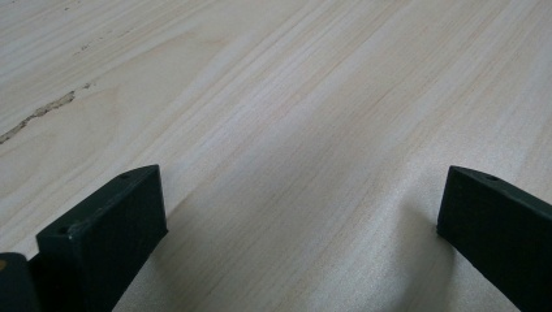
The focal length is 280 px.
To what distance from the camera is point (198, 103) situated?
12.0 cm

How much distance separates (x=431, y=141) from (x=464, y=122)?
1.8 centimetres

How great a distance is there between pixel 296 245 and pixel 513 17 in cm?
16.1

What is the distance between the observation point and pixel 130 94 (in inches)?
4.81

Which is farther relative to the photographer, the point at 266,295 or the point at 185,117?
the point at 185,117

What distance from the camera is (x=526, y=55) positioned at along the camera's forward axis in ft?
0.43

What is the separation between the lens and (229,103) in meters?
0.12

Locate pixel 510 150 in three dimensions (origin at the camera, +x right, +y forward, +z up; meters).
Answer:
(0.092, 0.109, 0.002)

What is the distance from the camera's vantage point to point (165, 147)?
0.361ft

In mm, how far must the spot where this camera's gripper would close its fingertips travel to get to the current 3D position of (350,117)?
31

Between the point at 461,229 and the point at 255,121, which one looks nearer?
the point at 461,229

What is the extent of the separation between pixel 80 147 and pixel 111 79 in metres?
0.04

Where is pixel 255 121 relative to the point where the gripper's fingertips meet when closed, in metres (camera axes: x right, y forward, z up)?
(-0.018, 0.003, 0.021)

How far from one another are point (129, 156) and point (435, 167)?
117mm

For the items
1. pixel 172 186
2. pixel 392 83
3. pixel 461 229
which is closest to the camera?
pixel 461 229

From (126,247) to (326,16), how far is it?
137 mm

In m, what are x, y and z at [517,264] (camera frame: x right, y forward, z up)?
(0.054, 0.063, -0.024)

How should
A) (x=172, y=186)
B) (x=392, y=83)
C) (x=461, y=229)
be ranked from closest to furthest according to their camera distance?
(x=461, y=229)
(x=172, y=186)
(x=392, y=83)

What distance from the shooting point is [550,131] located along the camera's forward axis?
0.11 metres

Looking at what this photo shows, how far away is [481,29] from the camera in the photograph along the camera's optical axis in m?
0.14

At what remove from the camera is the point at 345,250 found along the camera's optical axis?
92mm

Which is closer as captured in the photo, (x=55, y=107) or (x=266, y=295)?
(x=266, y=295)

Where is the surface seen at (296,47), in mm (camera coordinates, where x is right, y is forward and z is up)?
(10, 134, 52)

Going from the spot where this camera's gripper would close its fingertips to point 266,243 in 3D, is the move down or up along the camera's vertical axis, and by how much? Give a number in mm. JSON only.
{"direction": "down", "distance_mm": 23}

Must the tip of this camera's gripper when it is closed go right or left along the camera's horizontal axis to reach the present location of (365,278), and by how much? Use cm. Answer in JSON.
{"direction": "right", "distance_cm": 1.8}

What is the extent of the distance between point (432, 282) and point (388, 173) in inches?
1.50

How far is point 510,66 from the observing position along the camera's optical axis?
0.13 meters
